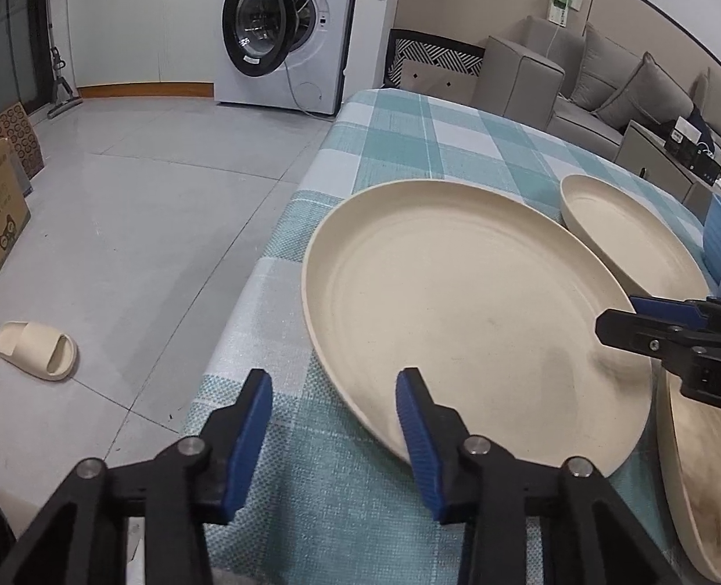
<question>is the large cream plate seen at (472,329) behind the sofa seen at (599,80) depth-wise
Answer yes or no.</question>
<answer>no</answer>
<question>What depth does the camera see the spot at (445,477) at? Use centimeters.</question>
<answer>7.0 centimeters from the camera.</answer>
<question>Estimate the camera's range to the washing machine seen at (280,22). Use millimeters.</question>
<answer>Approximately 1057 millimeters.</answer>
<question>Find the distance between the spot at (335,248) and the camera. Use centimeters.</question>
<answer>Looks like 17.9 centimeters.</answer>
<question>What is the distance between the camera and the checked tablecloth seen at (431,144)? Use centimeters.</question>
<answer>The checked tablecloth seen at (431,144) sits about 33.9 centimeters away.</answer>
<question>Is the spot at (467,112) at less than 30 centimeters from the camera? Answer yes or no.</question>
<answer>no</answer>
